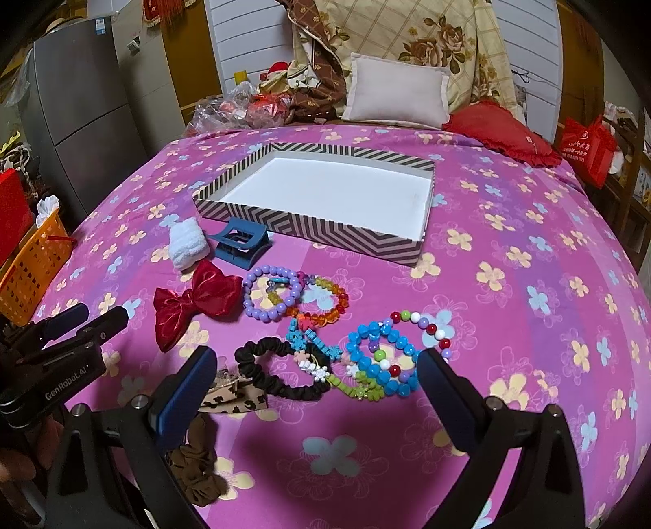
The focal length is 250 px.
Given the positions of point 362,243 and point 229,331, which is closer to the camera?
point 229,331

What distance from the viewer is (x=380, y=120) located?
757 mm

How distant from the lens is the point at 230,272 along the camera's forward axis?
0.276m

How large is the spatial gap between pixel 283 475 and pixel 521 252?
36.3 centimetres

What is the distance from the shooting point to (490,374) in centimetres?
16.2

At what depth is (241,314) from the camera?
0.771 ft

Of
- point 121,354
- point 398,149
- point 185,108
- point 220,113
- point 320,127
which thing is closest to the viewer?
point 121,354

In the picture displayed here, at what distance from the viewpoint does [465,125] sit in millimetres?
578

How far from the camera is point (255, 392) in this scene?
17.3 cm

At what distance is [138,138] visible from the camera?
1.035m

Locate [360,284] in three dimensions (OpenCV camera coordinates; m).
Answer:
(0.046, 0.006, 0.245)

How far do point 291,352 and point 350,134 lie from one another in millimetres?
567

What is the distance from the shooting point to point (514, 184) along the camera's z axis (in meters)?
0.369

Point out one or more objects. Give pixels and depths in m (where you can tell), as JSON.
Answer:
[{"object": "red cushion", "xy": [500, 132], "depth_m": 0.490}, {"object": "brown scrunchie", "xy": [199, 476], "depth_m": 0.125}, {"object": "red bow", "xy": [195, 303], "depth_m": 0.227}, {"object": "black scrunchie", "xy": [281, 372], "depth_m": 0.192}, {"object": "purple bead bracelet", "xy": [272, 293]}, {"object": "striped box", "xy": [325, 227], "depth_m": 0.265}]

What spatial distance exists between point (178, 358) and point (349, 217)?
0.861ft

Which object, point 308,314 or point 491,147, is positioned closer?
point 308,314

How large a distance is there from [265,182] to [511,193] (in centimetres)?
47.0

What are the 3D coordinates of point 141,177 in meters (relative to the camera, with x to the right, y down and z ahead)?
(-0.543, -0.319, 0.597)
